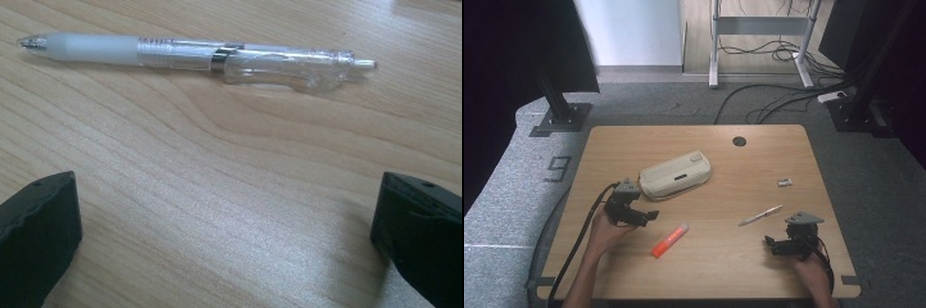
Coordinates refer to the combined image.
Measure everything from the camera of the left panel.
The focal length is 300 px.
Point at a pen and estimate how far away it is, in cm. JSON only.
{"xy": [197, 56], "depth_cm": 12.2}
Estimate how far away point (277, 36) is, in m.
0.138
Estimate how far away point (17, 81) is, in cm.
12.6
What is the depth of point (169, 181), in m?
0.106
